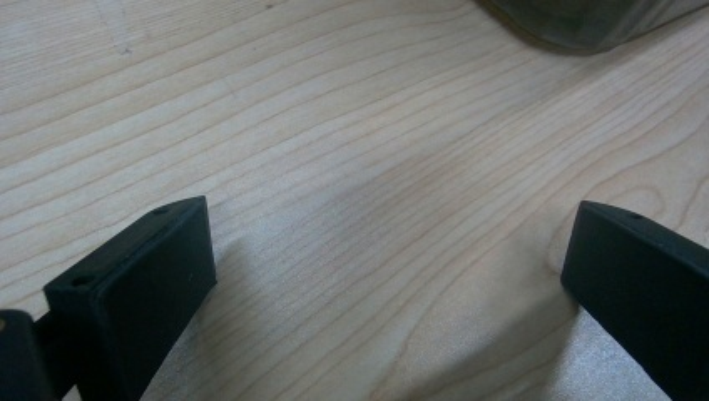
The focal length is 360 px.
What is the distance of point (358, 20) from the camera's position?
0.139 metres

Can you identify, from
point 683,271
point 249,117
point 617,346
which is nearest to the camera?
point 683,271

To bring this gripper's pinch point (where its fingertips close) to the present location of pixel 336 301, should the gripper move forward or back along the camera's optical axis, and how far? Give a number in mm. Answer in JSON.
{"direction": "back", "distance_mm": 18}

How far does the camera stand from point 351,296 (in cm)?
9.6

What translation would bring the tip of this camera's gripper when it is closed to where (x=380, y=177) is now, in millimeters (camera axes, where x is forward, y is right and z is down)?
(-3, -2, -14)

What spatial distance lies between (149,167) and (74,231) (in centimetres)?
2.7

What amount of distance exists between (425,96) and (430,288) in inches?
2.56

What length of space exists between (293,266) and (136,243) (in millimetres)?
42

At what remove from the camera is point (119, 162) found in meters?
0.112

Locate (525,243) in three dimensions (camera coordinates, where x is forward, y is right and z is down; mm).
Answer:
(103, 49, 12)

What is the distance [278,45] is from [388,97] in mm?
46

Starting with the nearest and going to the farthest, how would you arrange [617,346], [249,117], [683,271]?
[683,271] → [617,346] → [249,117]

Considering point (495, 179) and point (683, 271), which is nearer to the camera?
point (683, 271)

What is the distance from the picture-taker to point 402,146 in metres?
0.116

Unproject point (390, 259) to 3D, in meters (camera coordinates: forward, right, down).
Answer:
(0.101, 0.010, 0.016)

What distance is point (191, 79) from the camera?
0.415 ft

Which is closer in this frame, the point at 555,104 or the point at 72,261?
the point at 72,261

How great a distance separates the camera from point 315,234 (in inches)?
4.07

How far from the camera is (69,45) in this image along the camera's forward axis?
133mm

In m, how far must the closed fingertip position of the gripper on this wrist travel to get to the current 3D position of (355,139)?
0.029

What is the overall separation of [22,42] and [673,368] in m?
0.210

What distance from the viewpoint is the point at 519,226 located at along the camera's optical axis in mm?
105

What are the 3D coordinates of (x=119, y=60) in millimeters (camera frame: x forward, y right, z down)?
(130, -85, -51)

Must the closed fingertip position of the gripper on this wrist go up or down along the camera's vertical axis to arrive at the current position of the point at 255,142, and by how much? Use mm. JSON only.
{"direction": "up", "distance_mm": 26}

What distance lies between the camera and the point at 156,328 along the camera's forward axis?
6.7cm
